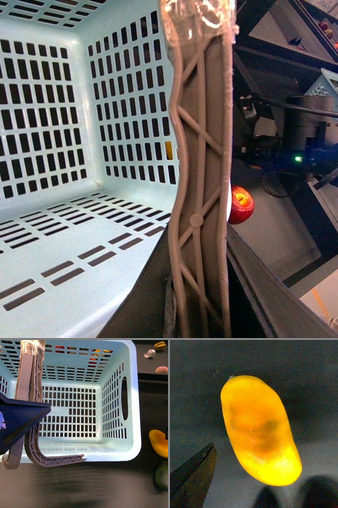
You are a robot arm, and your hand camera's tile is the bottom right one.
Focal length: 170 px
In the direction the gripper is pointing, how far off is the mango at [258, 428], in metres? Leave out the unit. 0.045
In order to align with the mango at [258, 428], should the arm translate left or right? left
